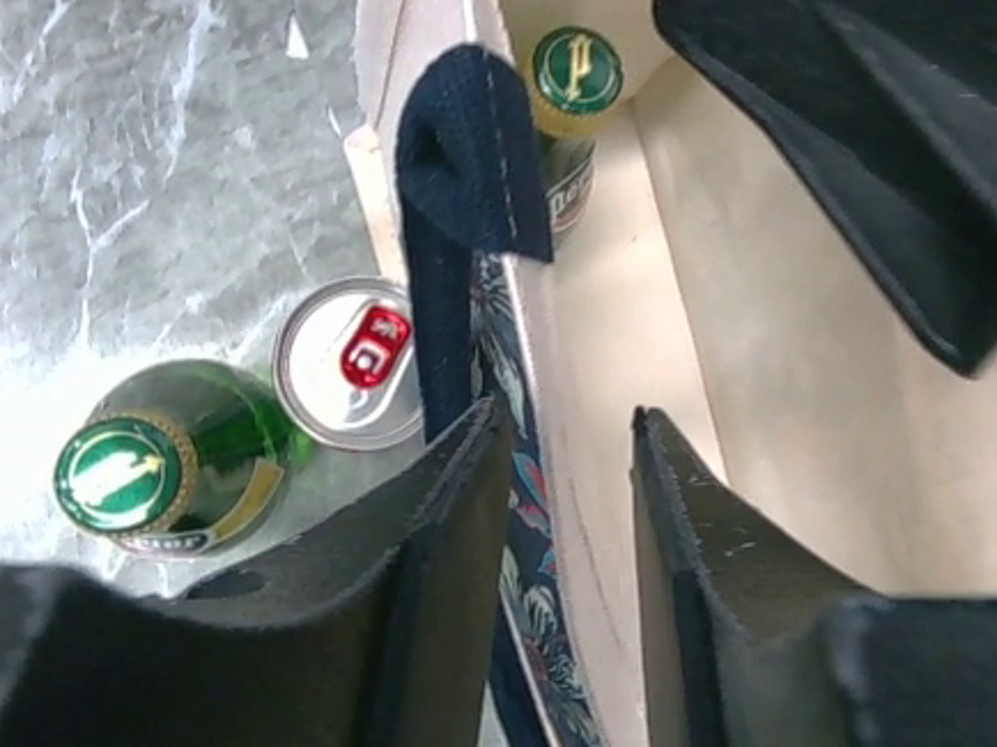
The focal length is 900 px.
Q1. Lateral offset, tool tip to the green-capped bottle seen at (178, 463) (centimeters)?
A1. About 9.0 cm left.

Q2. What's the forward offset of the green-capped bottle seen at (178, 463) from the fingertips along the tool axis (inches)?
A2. Looks like 0.8 in.

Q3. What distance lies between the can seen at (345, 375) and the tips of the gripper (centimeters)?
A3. About 13.3 cm straight-line.

